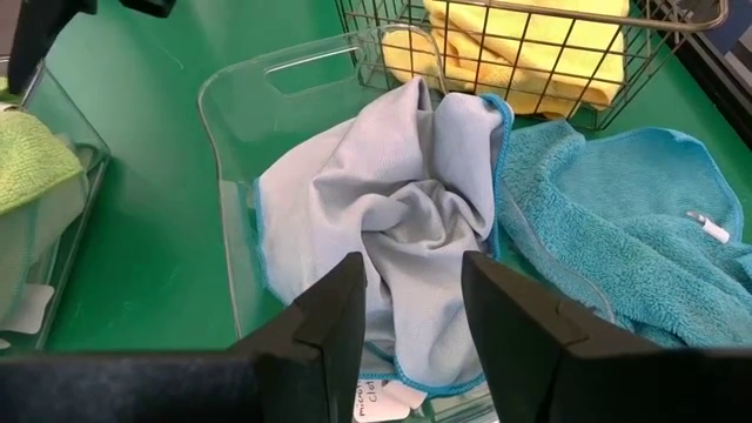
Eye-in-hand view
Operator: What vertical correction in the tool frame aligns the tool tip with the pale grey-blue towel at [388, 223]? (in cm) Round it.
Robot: 3 down
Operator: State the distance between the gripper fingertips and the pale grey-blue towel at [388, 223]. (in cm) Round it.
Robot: 13
